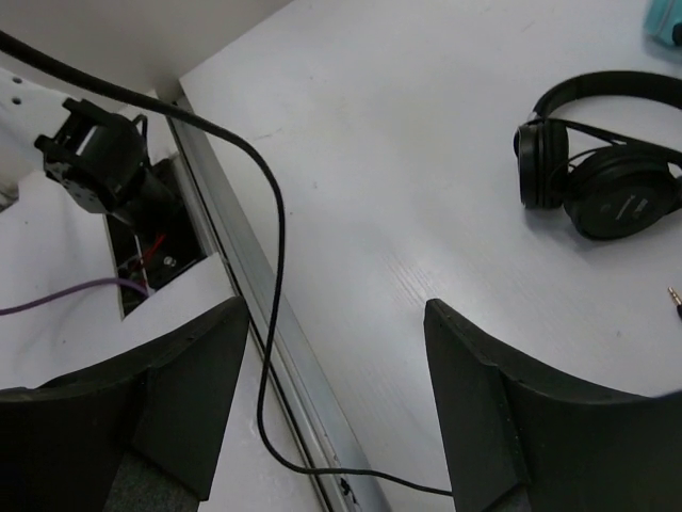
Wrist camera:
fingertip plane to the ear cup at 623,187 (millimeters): 129
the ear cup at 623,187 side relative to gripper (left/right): right
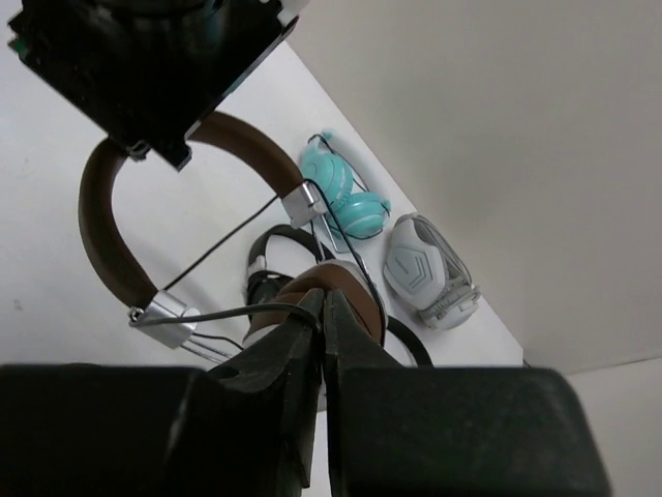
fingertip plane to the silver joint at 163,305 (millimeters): 30
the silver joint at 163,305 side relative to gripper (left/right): left
